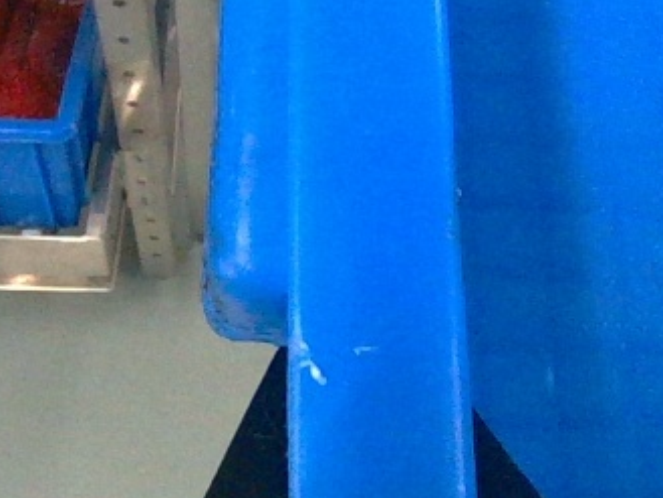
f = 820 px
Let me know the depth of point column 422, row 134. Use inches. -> approx. 2.8 in
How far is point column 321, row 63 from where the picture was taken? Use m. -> approx. 0.073 m
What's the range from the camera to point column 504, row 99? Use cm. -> approx. 25.6 cm
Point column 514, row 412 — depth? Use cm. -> approx. 22.8 cm
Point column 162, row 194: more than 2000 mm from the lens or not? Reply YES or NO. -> NO
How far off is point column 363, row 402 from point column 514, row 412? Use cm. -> approx. 17.1 cm
